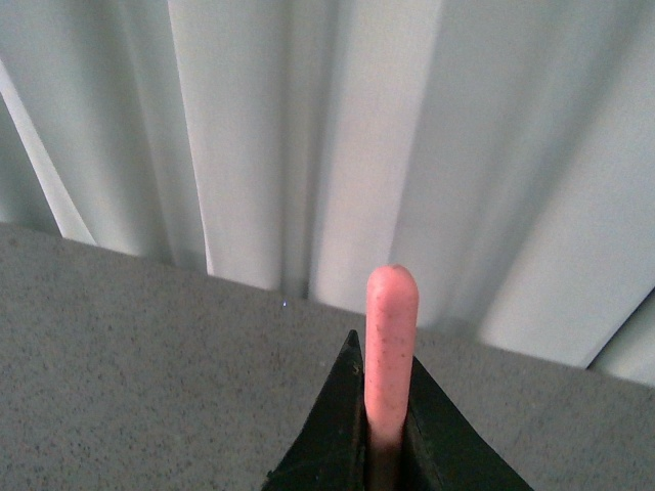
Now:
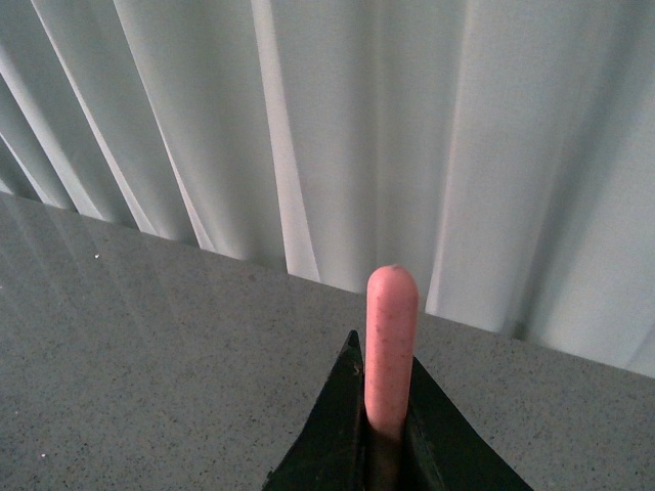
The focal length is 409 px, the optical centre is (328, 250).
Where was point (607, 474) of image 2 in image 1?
hidden
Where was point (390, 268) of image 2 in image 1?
moved
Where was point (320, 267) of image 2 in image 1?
[91, 228]
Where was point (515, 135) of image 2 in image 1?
[236, 82]
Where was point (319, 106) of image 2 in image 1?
[34, 35]
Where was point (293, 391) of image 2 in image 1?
[32, 363]
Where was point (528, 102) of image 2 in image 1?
[241, 47]
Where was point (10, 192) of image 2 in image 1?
out of view
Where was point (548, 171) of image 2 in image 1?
[290, 125]
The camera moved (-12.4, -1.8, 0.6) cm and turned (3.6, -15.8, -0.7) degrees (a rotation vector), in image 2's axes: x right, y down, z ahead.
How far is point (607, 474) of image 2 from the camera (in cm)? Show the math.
Match in image 1: hidden, so can't triangulate
Estimated depth ≈ 32.6 cm
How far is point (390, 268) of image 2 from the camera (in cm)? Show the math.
Match in image 1: it moved, so can't triangulate
Estimated depth ≈ 7.0 cm
